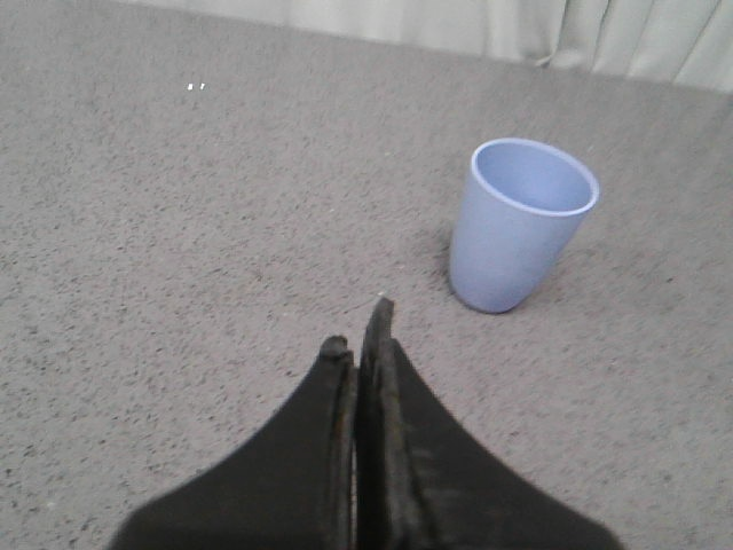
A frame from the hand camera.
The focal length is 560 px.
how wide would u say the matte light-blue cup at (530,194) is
Approximately 2.8 inches.
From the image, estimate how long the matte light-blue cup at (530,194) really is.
It's about 4.6 inches long.
